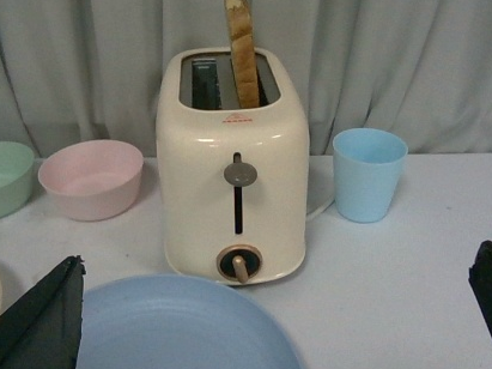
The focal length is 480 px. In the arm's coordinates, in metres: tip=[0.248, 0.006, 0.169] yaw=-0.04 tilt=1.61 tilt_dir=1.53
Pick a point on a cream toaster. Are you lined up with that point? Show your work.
Cream toaster: at (234, 163)
Where the gripper would land, going straight down: below the image
Gap right in the image ≈ -0.002 m
Gap up in the image ≈ 0.230 m
Image right, in the arm's axes = (cos(yaw), sin(yaw)) = (cos(-0.04), sin(-0.04)) = (0.999, -0.040)
Image up, in the arm's axes = (-sin(yaw), cos(yaw)) = (0.040, 0.999)
Move = gap right × image right + gap up × image up = -0.002 × (0.999, -0.040) + 0.230 × (0.040, 0.999) = (0.007, 0.230) m
New position = tip + move = (0.248, 0.006) + (0.007, 0.230) = (0.255, 0.236) m
Length of the move = √(0.007² + 0.230²) = 0.230 m
Lined up (within 0.02 m)? 0.230 ≥ 0.02, so no
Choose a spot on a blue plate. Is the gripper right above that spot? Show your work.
Blue plate: at (180, 355)
Where the gripper would land, going straight down: below the image
Gap right in the image ≈ -0.047 m
Gap up in the image ≈ 0.176 m
Image right, in the arm's axes = (cos(yaw), sin(yaw)) = (cos(-0.04), sin(-0.04)) = (0.999, -0.040)
Image up, in the arm's axes = (-sin(yaw), cos(yaw)) = (0.040, 0.999)
Move = gap right × image right + gap up × image up = -0.047 × (0.999, -0.040) + 0.176 × (0.040, 0.999) = (-0.040, 0.178) m
New position = tip + move = (0.248, 0.006) + (-0.040, 0.178) = (0.208, 0.184) m
Length of the move = √((-0.040)² + 0.178²) = 0.182 m
Lined up (within 0.02 m)? 0.182 ≥ 0.02, so no
